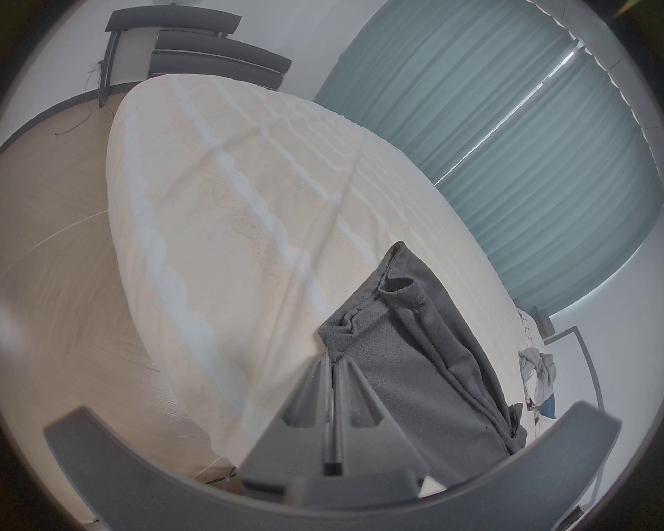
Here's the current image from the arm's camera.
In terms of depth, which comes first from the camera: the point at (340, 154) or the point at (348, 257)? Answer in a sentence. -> That would be the point at (348, 257).
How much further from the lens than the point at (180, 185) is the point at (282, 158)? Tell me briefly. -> Something like 8.1 centimetres.
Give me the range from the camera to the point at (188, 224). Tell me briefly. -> 9.1 centimetres.
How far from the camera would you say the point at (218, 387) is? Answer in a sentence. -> I'd estimate 6.5 centimetres.
